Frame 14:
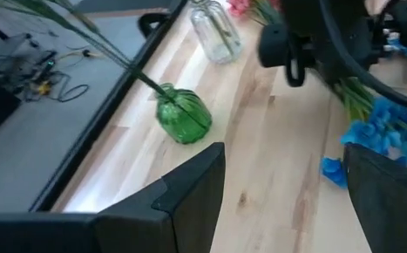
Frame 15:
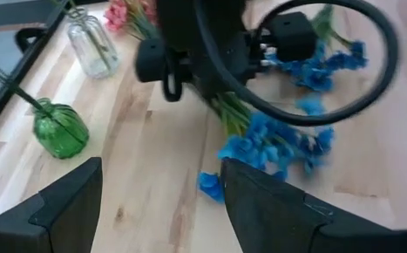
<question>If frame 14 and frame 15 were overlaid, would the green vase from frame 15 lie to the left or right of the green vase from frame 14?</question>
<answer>left</answer>
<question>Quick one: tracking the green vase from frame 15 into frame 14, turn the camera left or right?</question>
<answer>right</answer>
